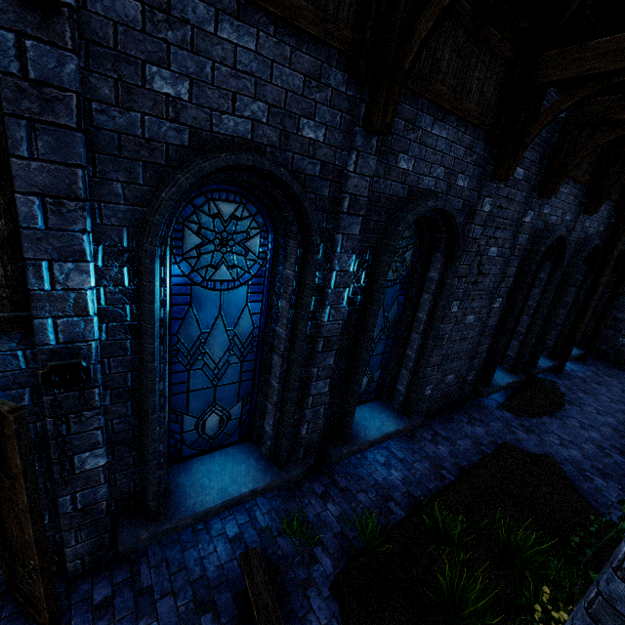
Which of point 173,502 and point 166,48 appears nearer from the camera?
point 166,48

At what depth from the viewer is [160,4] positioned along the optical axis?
2.36 metres

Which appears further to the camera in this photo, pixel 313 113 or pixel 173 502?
pixel 173 502

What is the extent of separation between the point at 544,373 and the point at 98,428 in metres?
13.4

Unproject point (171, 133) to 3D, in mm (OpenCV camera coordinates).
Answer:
(-1208, -1534, 2676)

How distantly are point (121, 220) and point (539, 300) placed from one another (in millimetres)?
9927

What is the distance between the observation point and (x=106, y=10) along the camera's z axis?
221cm

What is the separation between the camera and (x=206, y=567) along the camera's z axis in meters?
3.86

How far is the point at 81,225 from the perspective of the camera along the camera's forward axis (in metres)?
2.50

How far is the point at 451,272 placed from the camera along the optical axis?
5426mm

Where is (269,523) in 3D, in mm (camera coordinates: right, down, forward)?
(-626, 3045, 4500)

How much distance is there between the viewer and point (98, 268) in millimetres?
2719

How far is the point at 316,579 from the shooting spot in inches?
154

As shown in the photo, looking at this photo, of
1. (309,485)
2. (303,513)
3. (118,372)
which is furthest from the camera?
(309,485)

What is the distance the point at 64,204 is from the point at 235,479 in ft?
12.5

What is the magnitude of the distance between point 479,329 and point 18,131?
8069mm

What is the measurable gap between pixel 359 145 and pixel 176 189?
2.23 metres

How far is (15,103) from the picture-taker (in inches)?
81.9

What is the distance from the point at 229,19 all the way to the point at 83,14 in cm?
108

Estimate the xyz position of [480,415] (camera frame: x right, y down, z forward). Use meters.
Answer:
(4.34, 2.66, 8.05)

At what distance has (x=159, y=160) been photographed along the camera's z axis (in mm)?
2697

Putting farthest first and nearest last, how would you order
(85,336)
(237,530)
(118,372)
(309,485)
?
(309,485), (237,530), (118,372), (85,336)
